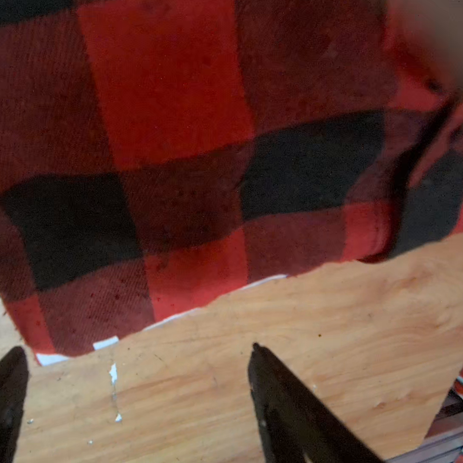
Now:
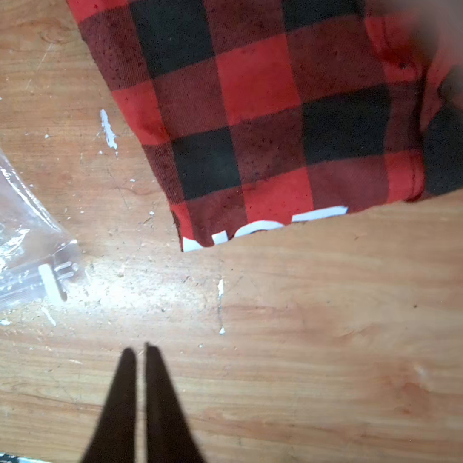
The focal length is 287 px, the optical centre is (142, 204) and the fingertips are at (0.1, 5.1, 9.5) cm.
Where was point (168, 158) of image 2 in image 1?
out of view
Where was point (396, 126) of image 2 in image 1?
[376, 174]
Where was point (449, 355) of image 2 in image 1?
[336, 367]
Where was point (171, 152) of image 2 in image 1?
[0, 217]
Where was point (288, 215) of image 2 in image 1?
[213, 298]
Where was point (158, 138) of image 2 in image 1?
out of view
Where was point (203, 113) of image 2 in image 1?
[62, 144]
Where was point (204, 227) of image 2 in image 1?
[78, 331]
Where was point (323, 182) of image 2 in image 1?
[264, 246]
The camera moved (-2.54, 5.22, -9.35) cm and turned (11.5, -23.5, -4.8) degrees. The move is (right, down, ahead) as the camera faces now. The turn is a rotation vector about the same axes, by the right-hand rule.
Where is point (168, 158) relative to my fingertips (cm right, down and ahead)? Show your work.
Same point in image 1: out of view, so can't triangulate
Estimated depth ≈ 18.6 cm
Right of the camera ≈ 1.7 cm
Down from the camera ≈ -2.8 cm
From the fingertips = (right, down, depth) − fingertips = (1.7, -2.8, 18.6) − (0.1, 5.1, 9.5) = (1.6, -7.9, 9.1) cm
Between the fingers? no
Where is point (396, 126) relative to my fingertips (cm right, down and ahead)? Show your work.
Same point in image 1: (376, 174)
Lens distortion: small
With the camera's turn undone = (376, 174) rotated by (-11.5, 23.5, 4.8) degrees = (702, 273)
Parallax in x = 702 − 396 = 306 px
Pixels from centre = 702 − 142 = 560 px
Depth = (focal length × move right − pixels from centre × move ahead) / parallax = (287 × (-2.54) − 560 × (-9.35)) / 306 = (-728.98 − (-5236)) / 306 = 4507.02 / 306 = 14.7 cm
Right of the camera ≈ 13.1 cm
Down from the camera ≈ -3.7 cm
From the fingertips = (right, down, depth) − fingertips = (13.1, -3.7, 14.7) − (0.1, 5.1, 9.5) = (13.0, -8.8, 5.2) cm
Between the fingers? no
